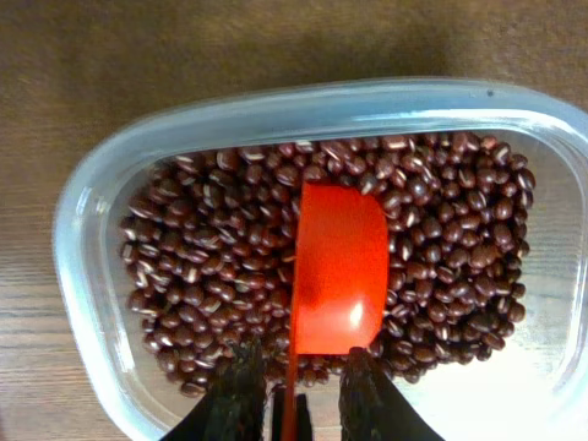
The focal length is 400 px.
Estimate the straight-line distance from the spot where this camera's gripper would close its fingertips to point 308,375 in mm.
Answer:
58

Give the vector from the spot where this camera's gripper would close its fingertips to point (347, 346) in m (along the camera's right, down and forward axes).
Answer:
(0.014, 0.006, 0.033)

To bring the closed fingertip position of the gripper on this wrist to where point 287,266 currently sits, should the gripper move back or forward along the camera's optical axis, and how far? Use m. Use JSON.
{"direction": "forward", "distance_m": 0.039}

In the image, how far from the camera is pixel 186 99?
171 mm

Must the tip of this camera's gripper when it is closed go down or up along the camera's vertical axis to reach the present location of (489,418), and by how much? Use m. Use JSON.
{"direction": "down", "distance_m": 0.073}

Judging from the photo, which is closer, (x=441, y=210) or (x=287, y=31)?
(x=441, y=210)

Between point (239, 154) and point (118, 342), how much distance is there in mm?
71

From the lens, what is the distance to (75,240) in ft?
0.364

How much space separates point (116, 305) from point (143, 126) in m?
0.059

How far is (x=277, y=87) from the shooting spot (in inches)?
6.57

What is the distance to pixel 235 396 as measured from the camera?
0.223 feet

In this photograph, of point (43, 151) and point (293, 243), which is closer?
point (293, 243)

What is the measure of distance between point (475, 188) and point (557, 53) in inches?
3.01

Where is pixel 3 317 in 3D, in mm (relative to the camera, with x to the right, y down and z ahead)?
(-151, 50, 210)

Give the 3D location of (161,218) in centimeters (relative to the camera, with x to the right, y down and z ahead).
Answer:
(-4.2, -0.1, 12.7)

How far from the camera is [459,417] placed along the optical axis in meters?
0.211

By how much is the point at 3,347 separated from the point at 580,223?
0.295 m

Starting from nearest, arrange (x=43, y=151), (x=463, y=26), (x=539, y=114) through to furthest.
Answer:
(x=539, y=114), (x=463, y=26), (x=43, y=151)

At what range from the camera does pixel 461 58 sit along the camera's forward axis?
0.159 metres

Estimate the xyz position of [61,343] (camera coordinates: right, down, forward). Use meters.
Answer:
(-0.122, 0.065, 0.212)

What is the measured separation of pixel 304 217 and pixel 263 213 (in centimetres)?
1.4

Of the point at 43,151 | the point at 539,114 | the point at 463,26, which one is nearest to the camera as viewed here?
the point at 539,114

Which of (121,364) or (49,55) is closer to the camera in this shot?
(121,364)

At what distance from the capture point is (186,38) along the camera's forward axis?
0.537 feet

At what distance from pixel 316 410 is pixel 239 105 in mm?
175

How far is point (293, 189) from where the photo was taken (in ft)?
0.425

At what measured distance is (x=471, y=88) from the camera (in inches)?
3.69
